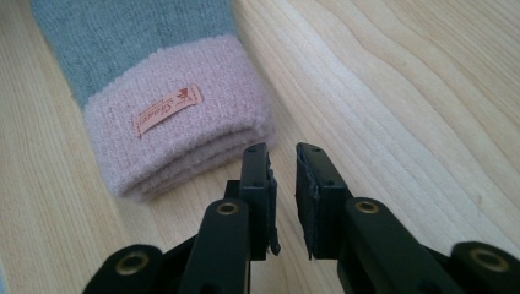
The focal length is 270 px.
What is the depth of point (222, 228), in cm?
6.1
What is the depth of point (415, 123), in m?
0.13
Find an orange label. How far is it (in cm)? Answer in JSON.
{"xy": [167, 109], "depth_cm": 11.2}
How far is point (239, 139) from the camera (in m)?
0.12
